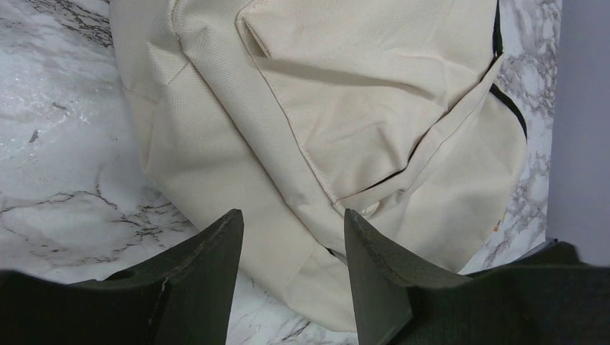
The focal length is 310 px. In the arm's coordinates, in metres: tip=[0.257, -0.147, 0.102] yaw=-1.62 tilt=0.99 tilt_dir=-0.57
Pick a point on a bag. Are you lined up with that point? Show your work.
Bag: pixel (316, 108)
Where the gripper would land if lowered vertically: (238, 201)
Error right in the image ≈ 0.039 m
Error up in the image ≈ 0.058 m
Image right, in the arm's axes = (cos(yaw), sin(yaw)) = (cos(-1.62), sin(-1.62)) = (-0.049, -0.999)
Image up, in the arm's axes = (-sin(yaw), cos(yaw)) = (0.999, -0.049)
Move = error right · image right + error up · image up = 0.039 · (-0.049, -0.999) + 0.058 · (0.999, -0.049) = (0.056, -0.042) m
New position = tip + move = (0.257, -0.147) + (0.056, -0.042) = (0.313, -0.189) m
Length of the move = √(0.056² + (-0.042)²) = 0.070 m
Lined up (within 0.02 m)? 0.070 ≥ 0.02, so no
